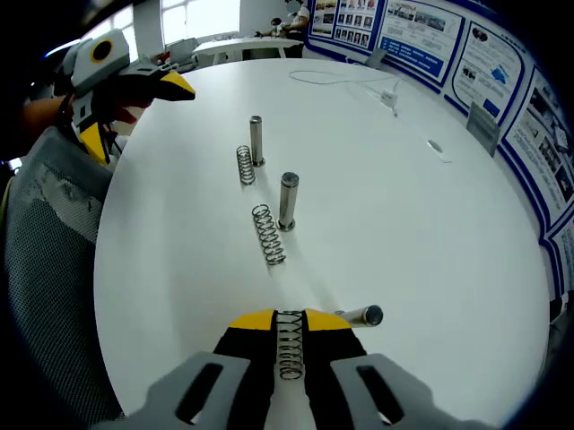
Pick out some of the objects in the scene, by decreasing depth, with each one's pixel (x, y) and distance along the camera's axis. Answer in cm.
1. white power adapter: [388, 98], 33.8 cm
2. white table: [407, 214], 18.6 cm
3. metal pin: [255, 122], 15.6 cm
4. metal pin: [290, 180], 11.8 cm
5. metal pin: [371, 315], 7.9 cm

